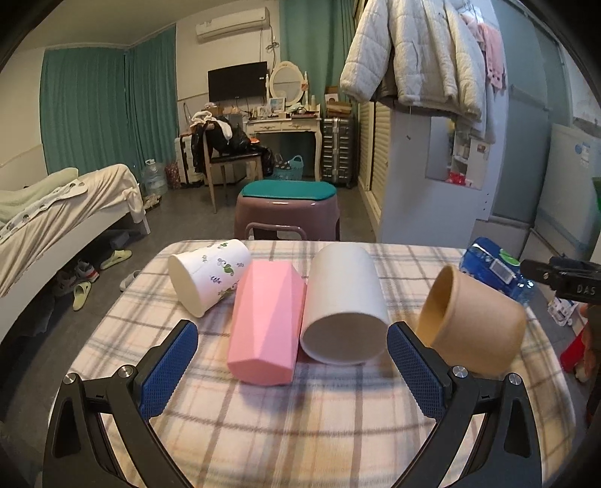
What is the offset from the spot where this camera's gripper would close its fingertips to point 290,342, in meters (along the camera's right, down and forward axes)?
(-0.001, 0.027, 0.027)

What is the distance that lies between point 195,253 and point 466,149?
159.7cm

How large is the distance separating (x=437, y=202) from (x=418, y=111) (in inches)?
19.44

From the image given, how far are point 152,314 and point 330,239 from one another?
569 mm

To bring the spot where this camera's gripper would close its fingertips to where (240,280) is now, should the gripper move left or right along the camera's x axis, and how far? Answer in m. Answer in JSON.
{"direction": "left", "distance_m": 0.047}

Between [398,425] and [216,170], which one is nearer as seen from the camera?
[398,425]

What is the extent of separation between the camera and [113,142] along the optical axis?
221.9 centimetres

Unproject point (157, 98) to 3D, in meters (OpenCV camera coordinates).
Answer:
(-1.868, -2.224, 2.253)

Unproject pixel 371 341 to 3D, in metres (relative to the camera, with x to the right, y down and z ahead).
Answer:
(0.062, 0.064, 0.162)

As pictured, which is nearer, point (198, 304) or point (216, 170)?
point (198, 304)

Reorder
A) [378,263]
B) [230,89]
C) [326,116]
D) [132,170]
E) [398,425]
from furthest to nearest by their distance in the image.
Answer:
[132,170], [230,89], [326,116], [378,263], [398,425]

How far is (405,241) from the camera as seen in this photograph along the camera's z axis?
1206 mm

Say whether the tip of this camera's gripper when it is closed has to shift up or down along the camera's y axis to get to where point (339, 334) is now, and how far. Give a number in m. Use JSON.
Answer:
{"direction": "down", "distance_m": 0.022}

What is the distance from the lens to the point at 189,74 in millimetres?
2029

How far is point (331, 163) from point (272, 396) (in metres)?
2.22

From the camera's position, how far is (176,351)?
83 millimetres

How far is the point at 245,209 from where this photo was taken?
27.33 inches

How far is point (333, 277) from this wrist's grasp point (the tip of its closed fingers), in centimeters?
6.5

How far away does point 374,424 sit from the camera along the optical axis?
13.3cm

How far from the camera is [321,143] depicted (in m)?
2.00

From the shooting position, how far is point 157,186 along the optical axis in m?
2.31

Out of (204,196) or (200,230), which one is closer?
(200,230)

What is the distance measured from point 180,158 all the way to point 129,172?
1.25m

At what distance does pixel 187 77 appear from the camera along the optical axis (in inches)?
81.21

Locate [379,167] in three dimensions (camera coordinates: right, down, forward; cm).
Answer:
(58.9, -59.8, 139.0)

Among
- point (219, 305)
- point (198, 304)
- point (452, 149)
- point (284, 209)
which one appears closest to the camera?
point (198, 304)

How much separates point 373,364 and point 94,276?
158.8 centimetres
